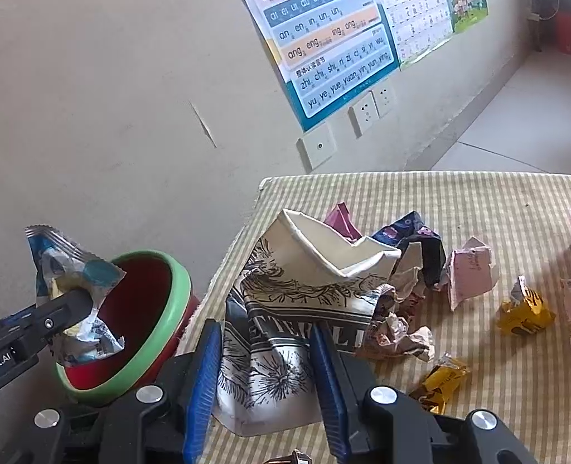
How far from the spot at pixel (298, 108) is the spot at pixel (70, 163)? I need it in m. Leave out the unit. 0.480
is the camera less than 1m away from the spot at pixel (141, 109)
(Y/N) Y
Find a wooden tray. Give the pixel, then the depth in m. no wooden tray in this image
